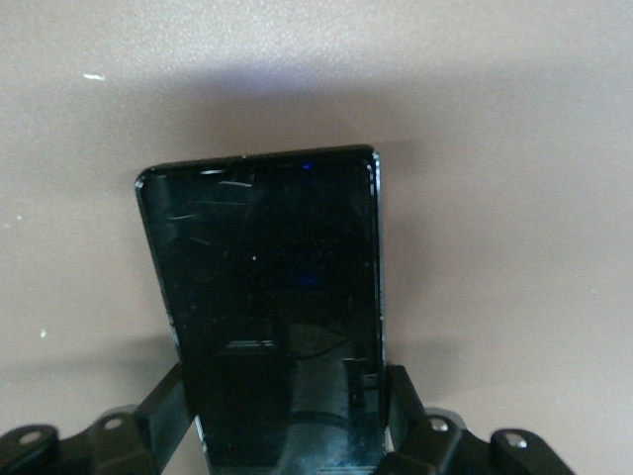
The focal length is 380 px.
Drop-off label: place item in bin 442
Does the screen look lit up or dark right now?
Dark
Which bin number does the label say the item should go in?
The label says it should go in bin 442.
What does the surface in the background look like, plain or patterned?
Plain with a few pale specks
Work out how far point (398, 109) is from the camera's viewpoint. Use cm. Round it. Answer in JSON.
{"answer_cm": 11}
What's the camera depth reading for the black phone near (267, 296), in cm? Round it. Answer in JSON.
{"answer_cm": 12}
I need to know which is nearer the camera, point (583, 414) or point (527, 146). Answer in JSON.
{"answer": "point (527, 146)"}
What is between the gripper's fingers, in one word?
Phone
